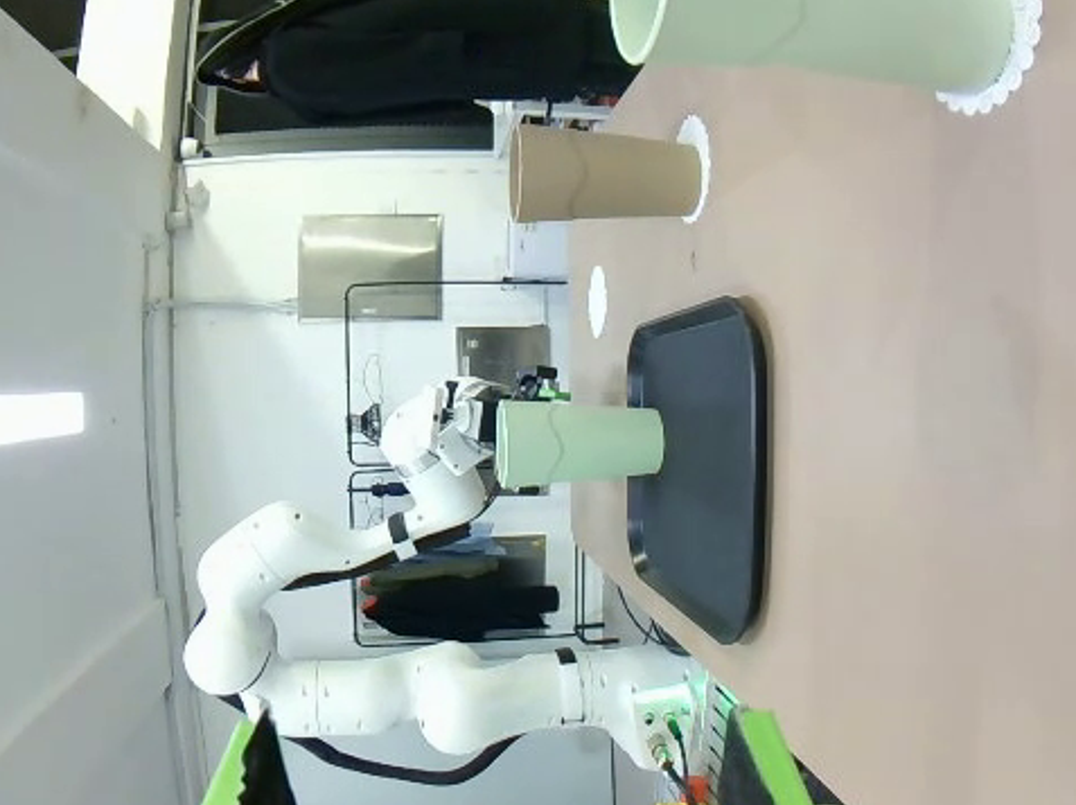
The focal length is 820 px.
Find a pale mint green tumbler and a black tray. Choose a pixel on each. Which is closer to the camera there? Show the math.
Pale mint green tumbler: pixel (551, 438), depth ≈ 76.3 cm
Black tray: pixel (695, 359), depth ≈ 67.1 cm
Depths: 67.1 < 76.3
Answer: black tray
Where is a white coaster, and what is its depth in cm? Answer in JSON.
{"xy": [1027, 32], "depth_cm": 24.0}
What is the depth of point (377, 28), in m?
2.095
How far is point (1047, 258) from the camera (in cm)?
25.9
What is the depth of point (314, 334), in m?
4.334
